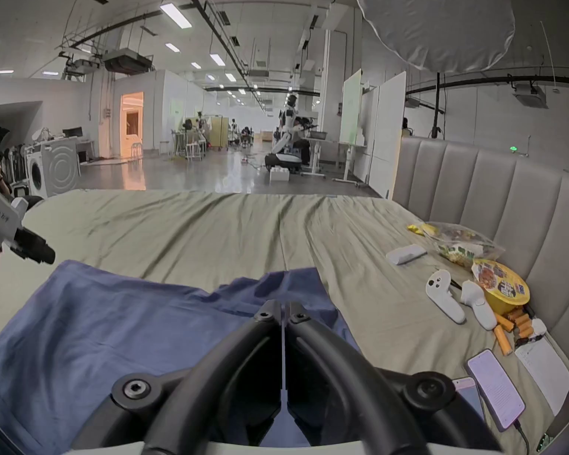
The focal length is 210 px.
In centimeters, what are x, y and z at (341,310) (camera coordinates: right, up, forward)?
(10.1, -15.0, 35.4)

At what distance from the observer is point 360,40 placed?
159.24 inches

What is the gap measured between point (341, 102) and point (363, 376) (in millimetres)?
5976

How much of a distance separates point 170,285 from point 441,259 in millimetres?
695

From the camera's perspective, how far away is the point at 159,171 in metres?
3.816

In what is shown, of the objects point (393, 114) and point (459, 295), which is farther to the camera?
point (393, 114)

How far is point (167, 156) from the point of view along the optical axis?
5.463 metres

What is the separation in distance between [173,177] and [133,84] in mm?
4823

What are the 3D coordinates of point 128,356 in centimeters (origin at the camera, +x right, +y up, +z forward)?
(-21.9, -18.9, 21.0)

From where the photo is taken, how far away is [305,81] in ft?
18.903

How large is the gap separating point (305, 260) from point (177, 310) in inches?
11.72

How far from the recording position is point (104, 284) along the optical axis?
1.043 feet

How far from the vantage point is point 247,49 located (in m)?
5.348

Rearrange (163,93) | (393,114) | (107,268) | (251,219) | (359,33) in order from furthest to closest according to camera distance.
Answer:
(163,93)
(359,33)
(393,114)
(251,219)
(107,268)

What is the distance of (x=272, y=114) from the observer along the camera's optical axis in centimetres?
626.7

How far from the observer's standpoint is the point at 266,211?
0.761 meters

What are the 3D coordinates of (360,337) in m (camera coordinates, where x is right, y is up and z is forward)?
(0.122, -0.179, 0.299)

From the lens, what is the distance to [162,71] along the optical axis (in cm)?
457.2

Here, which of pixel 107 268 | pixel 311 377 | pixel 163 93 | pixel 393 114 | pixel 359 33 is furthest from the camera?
pixel 163 93

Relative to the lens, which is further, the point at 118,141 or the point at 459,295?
the point at 118,141

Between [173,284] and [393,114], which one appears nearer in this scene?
[173,284]

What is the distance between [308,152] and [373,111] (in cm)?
191.8

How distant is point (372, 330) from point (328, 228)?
39.7cm
